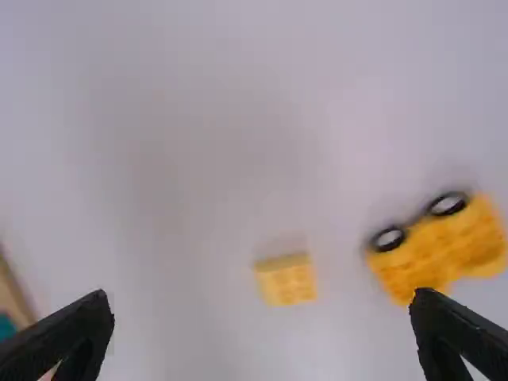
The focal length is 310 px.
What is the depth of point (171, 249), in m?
0.263
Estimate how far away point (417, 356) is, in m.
0.270
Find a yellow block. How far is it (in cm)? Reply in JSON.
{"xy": [284, 277], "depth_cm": 24.5}
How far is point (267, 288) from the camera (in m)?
0.259
